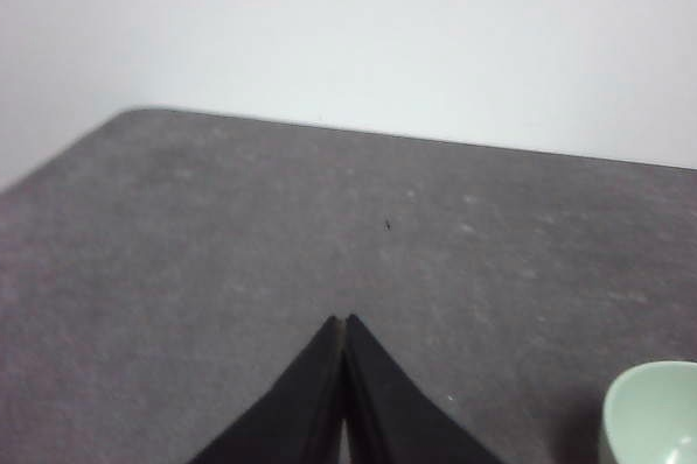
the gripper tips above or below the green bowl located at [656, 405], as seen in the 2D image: Above.
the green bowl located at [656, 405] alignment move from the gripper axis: Right 6 inches; down 5 inches.
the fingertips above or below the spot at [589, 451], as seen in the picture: Above.
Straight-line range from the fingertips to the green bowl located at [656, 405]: 9 inches.
